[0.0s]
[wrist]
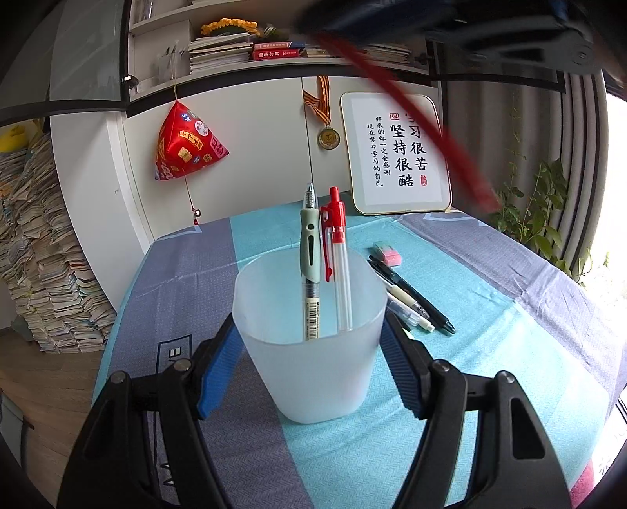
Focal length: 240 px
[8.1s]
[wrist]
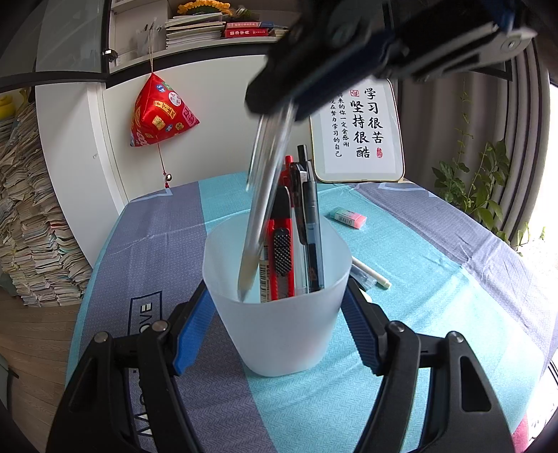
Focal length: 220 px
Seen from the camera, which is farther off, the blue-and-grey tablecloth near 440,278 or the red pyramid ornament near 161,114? red pyramid ornament
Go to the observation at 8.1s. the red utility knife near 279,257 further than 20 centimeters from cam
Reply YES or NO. NO
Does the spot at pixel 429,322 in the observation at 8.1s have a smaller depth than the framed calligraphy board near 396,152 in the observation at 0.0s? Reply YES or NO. YES
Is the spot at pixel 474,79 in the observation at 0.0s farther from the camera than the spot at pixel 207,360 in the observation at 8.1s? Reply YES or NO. YES
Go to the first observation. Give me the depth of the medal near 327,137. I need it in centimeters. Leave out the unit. 63.5
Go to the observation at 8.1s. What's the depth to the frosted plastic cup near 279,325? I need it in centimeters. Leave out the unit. 8.7
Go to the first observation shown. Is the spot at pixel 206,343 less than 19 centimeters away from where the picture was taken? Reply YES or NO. YES
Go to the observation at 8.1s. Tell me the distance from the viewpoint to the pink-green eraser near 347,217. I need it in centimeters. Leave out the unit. 27.7
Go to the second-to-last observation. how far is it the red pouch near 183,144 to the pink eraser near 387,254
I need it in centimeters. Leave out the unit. 45.1
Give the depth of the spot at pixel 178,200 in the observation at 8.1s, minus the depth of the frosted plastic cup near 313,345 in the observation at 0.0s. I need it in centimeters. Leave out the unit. 29.2
